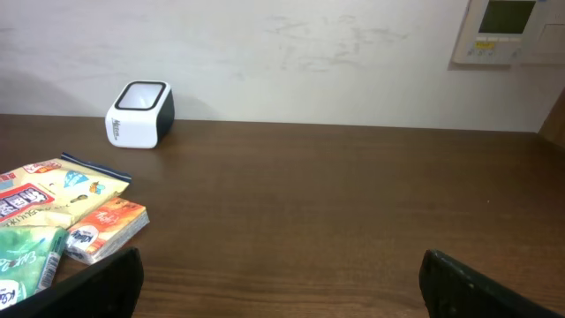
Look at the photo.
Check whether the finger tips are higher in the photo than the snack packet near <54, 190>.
No.

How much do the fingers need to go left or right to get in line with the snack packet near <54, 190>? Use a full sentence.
The lateral move that lines the hand up with the snack packet near <54, 190> is 28.4 centimeters left.

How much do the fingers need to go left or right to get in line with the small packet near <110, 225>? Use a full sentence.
The lateral move that lines the hand up with the small packet near <110, 225> is 18.0 centimeters left.

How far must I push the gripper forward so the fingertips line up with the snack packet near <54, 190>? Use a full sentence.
The approach-axis offset between the TCP and the snack packet near <54, 190> is 23.2 centimeters.

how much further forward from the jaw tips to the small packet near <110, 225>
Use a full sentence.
The approach-axis offset between the TCP and the small packet near <110, 225> is 17.1 centimeters.

